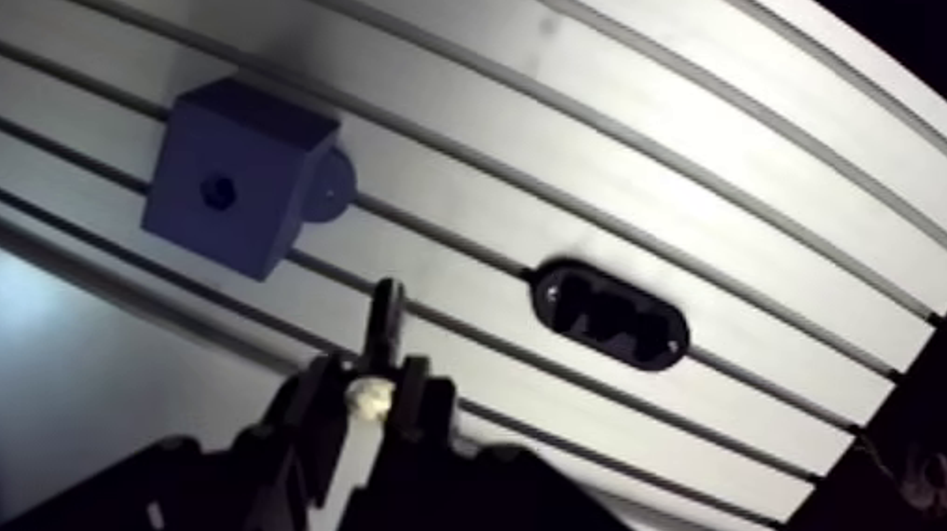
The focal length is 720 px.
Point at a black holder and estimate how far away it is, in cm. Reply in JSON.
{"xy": [612, 313], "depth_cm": 41.9}
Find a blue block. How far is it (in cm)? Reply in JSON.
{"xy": [235, 177], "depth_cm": 33.4}
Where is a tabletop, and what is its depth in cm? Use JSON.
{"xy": [778, 187], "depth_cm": 39.8}
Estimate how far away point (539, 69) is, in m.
0.374
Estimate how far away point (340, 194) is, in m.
0.383
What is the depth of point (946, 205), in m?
0.396
